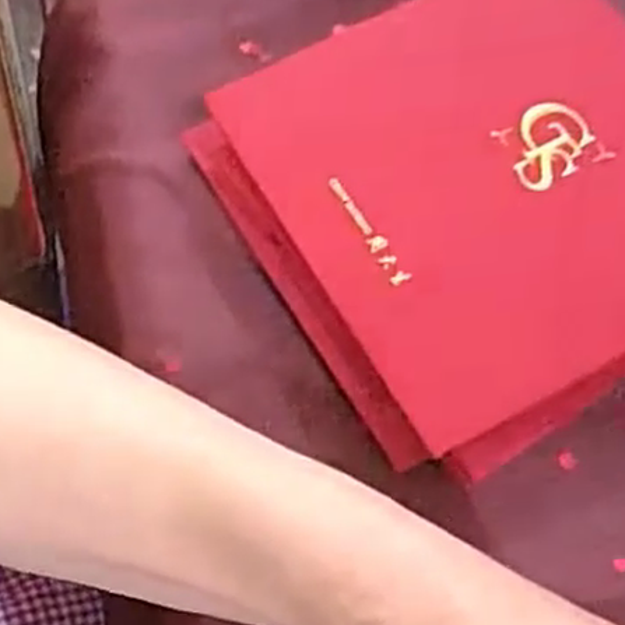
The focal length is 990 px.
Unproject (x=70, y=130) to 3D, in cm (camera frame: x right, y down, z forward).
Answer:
(-9.0, -6.7, 36.6)

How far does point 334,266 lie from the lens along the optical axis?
0.31 m

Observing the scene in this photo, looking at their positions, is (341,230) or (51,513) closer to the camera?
(51,513)

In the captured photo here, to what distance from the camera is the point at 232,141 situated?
32.7 cm

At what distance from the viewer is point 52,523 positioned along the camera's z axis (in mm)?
258

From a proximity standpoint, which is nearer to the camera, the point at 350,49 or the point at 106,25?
the point at 350,49

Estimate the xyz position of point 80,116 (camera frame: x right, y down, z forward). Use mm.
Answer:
(-86, -72, 367)

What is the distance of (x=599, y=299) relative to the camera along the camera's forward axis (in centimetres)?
30.8

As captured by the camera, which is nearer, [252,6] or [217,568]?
[217,568]

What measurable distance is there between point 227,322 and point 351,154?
2.67 inches

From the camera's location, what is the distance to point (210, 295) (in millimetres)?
339

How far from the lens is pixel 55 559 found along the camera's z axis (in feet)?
0.88

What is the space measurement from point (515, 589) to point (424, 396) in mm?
84

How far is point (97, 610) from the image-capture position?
0.48 m

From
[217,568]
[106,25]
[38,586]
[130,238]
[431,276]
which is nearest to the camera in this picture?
[217,568]

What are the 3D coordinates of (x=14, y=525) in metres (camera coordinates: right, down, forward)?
(-0.083, 0.059, 0.263)

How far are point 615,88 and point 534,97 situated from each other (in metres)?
0.03

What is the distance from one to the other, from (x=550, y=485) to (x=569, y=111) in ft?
0.39

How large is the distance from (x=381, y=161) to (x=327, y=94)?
0.03 m

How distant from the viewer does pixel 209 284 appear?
13.38 inches

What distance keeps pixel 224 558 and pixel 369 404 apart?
0.275ft

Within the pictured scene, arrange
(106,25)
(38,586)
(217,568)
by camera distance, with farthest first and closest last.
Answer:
(38,586), (106,25), (217,568)

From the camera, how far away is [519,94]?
1.105 ft
